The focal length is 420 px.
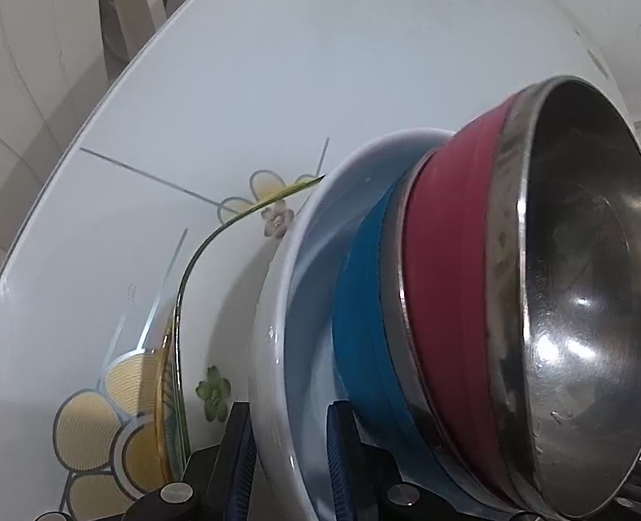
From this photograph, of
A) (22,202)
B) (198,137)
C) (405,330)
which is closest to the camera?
(405,330)

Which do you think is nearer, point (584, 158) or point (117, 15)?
point (584, 158)

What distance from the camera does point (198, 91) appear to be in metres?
0.157

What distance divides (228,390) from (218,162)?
0.268 feet

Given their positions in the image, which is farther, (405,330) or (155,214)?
(155,214)

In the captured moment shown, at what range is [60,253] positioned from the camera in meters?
0.116

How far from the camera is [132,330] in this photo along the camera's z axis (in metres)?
0.120

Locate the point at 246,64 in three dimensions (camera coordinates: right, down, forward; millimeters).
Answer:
(-32, -90, 175)

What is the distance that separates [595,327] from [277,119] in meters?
0.150

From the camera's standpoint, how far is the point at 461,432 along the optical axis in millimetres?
81

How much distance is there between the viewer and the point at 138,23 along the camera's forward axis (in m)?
0.295

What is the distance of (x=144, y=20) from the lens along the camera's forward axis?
29.4 centimetres

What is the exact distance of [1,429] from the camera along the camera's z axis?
0.089 m

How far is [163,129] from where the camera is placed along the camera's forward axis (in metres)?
0.144

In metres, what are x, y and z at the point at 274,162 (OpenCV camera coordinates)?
(-0.017, -0.038, 0.160)

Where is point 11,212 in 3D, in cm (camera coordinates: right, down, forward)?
(-18.7, -3.6, 20.7)

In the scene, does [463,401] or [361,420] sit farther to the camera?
[361,420]

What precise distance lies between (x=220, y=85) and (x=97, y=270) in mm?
93

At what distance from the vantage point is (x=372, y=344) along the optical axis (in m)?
0.103

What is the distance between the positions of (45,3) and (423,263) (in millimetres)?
248

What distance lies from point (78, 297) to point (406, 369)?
9.8 cm

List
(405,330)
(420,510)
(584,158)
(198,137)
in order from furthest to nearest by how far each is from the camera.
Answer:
(198,137)
(584,158)
(405,330)
(420,510)

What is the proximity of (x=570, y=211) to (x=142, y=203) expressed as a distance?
15.1 cm
